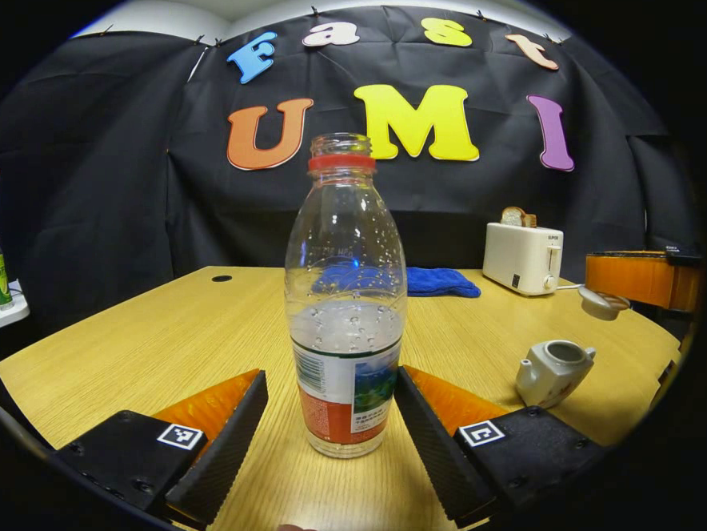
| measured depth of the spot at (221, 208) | 672 mm |
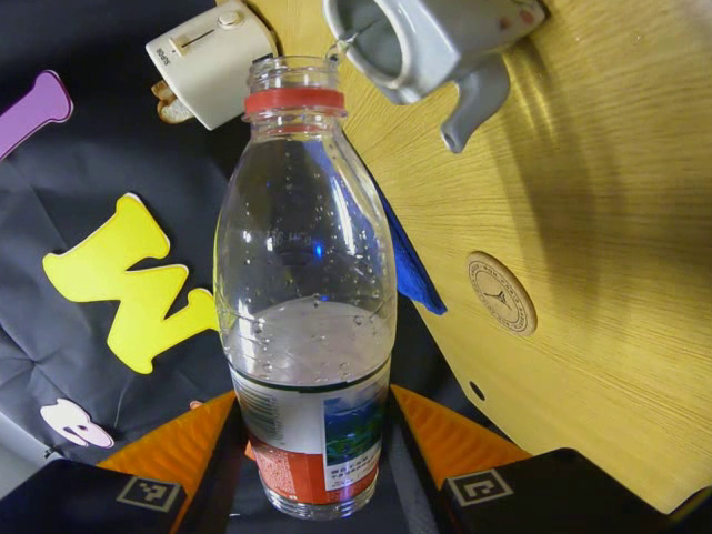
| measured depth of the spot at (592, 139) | 122 mm |
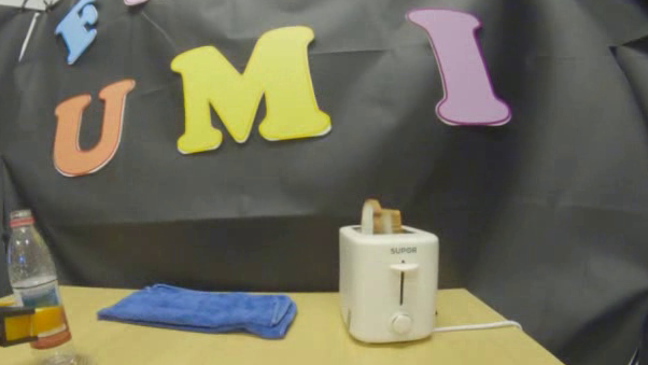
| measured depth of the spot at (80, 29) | 944 mm |
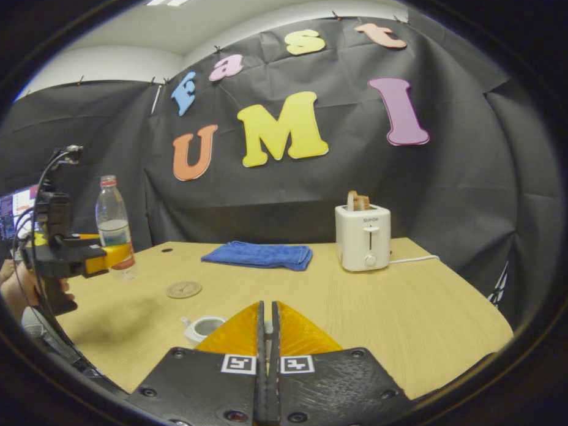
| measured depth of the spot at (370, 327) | 227 mm |
